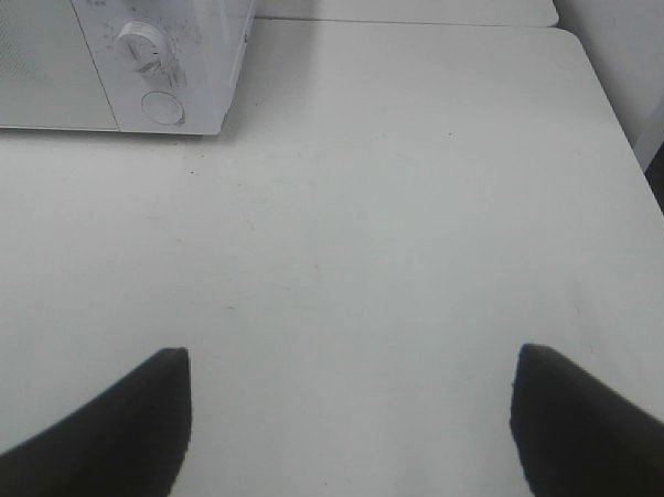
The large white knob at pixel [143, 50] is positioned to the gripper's left.
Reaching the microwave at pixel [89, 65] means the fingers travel 8.3 in left, 1.8 in up and 15.2 in forward.
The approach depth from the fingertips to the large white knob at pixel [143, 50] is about 14.1 in.
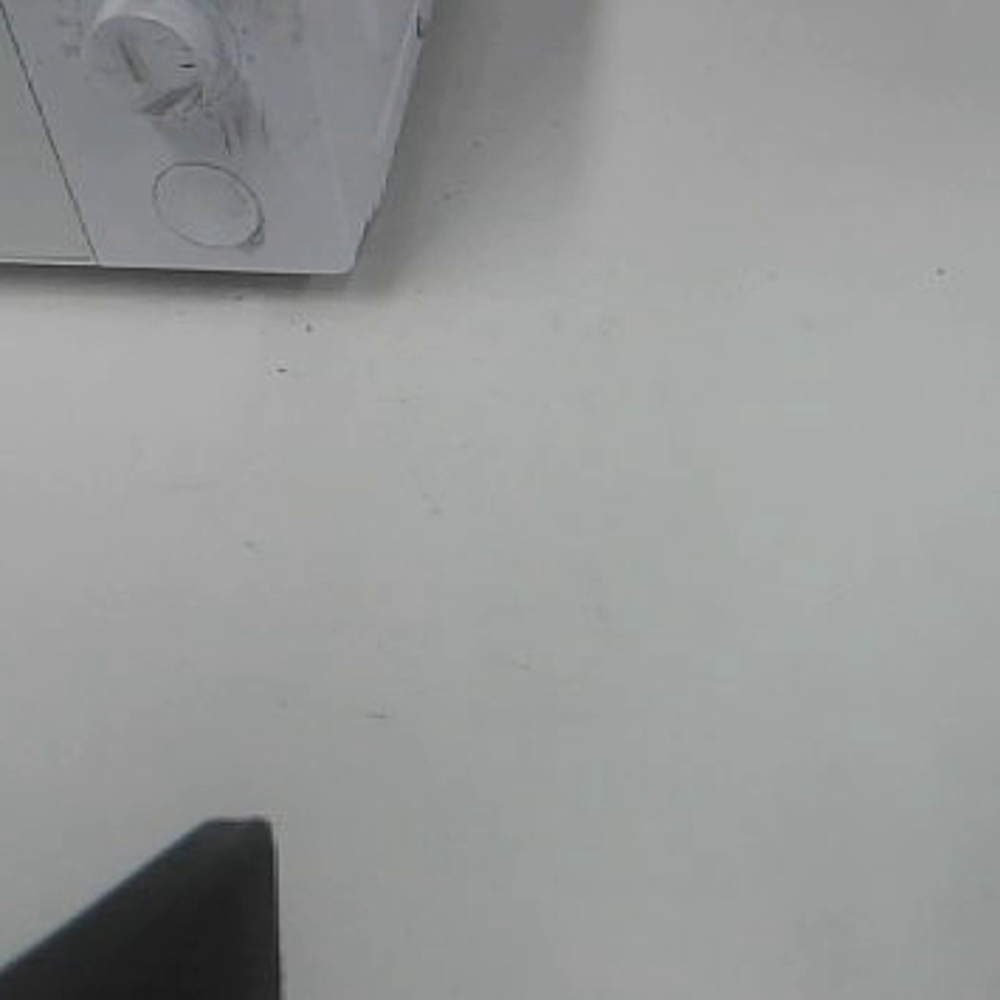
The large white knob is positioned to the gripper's left.
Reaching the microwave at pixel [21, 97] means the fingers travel 8.3 in left, 1.8 in up and 15.2 in forward.
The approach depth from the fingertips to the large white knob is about 14.0 in.
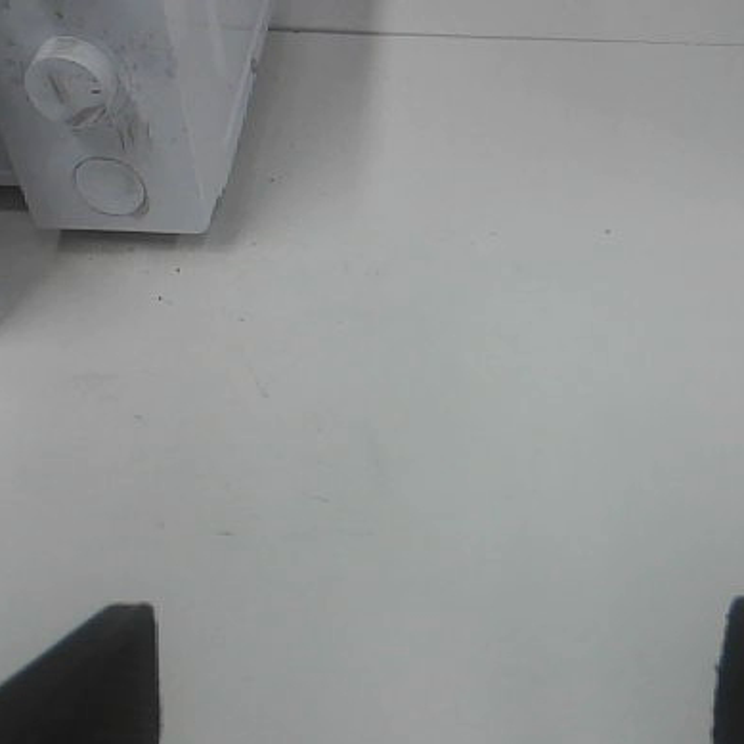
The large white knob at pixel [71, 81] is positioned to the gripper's left.
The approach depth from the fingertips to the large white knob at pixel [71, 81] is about 14.0 in.
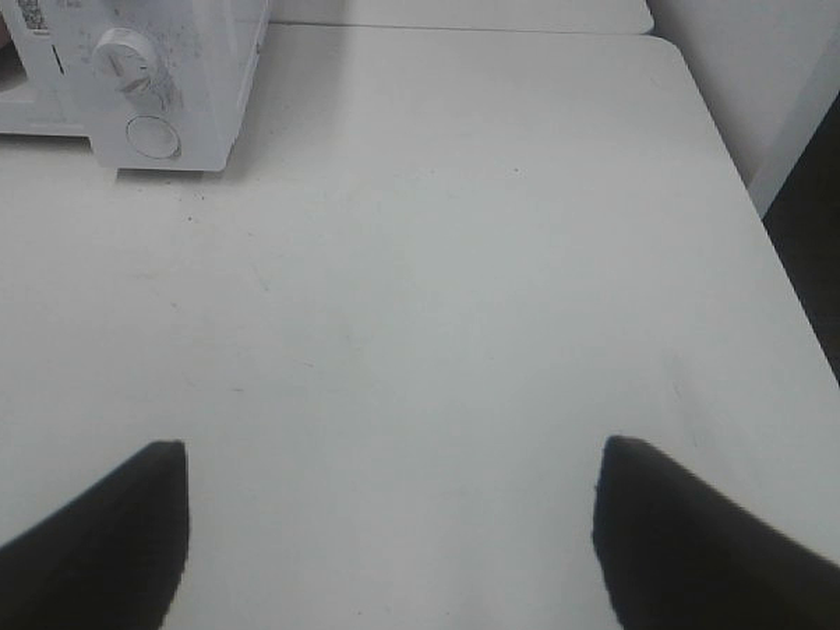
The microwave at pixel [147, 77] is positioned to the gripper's left.
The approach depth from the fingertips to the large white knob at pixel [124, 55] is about 14.0 in.
